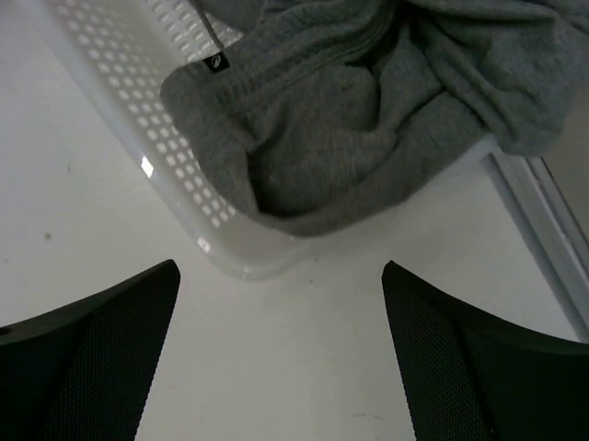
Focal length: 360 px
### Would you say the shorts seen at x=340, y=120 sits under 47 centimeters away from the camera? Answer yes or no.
yes

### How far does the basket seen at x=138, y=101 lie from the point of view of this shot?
24.1 centimeters

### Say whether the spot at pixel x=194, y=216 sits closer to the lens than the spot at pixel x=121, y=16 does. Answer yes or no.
yes

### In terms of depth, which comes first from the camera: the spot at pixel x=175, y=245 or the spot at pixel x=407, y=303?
the spot at pixel x=407, y=303

